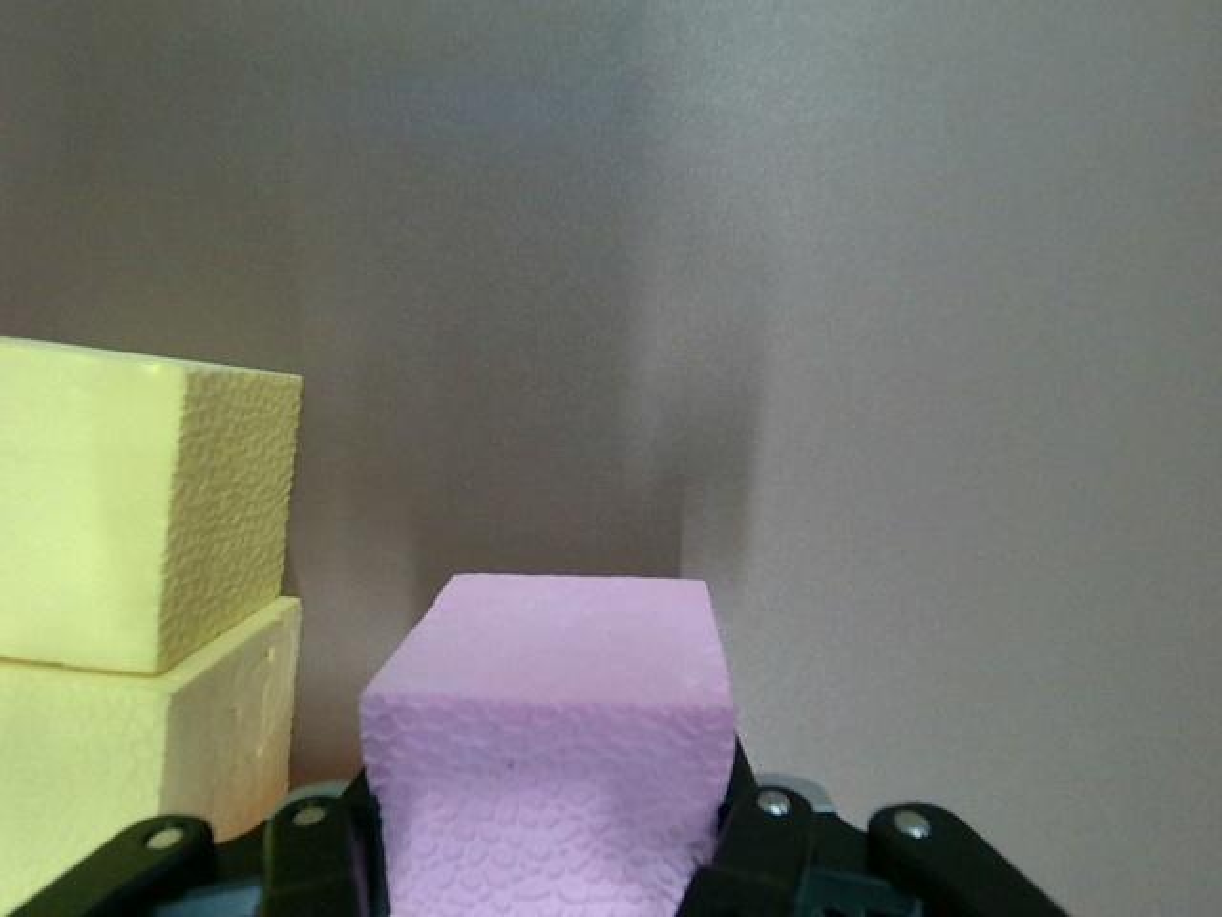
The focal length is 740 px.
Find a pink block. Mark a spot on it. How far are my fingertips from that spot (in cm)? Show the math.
Where the fingertips would meet: at (566, 730), depth ≈ 16.4 cm
Pink block: at (548, 717), depth ≈ 11.2 cm
Forward = object depth − fingertip depth = 11.2 − 16.4 = -5.2 cm
Right of the fingertips ≈ 0.1 cm
Down from the fingertips ≈ -2.1 cm
Straight-line distance = √(forward² + right² + down²) = √((-5.2)² + 0.1² + (-2.1)²) = 5.6 cm
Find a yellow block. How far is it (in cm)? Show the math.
Position in the image: (146, 467)
Opposite edges: (120, 671), (151, 358)
Apparent size = √((151 − 120)² + (671 − 358)²) = 315 px
Physical size ≈ 5.8 cm
Depth = focal length × physical size ÷ apparent size = 740 × 5.8 ÷ 315 = 13.6 cm
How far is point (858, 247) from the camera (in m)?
0.197
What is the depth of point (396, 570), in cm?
19.9
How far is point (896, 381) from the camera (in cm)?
20.0
